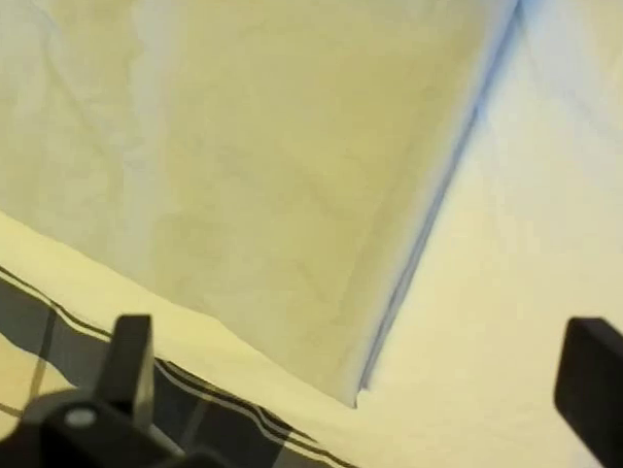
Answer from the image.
[request] What is the depth value of the cloth near column 214, row 129?
A: 60 cm
B: 126 cm
C: 41 cm
D: 87 cm
[reply] C
[request] Is the distance from the camera to the spot at column 166, row 104 smaller than the distance from the camera to the spot at column 453, row 64?
A: Yes
B: No
[reply] B
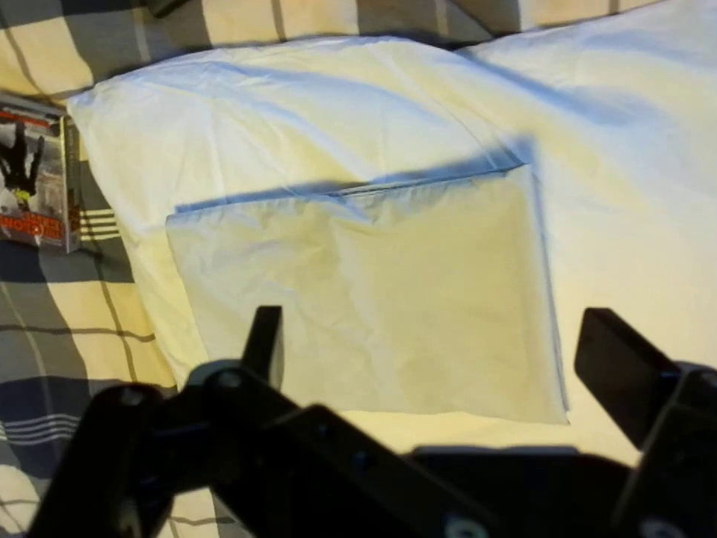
[request] What is the depth value of the cloth near column 395, row 298?
A: 32 cm
B: 140 cm
C: 85 cm
D: 52 cm
[reply] D
[request] Is the distance from the camera to the spot at column 656, row 438 smaller than the distance from the camera to the spot at column 244, row 68?
A: Yes
B: No
[reply] A
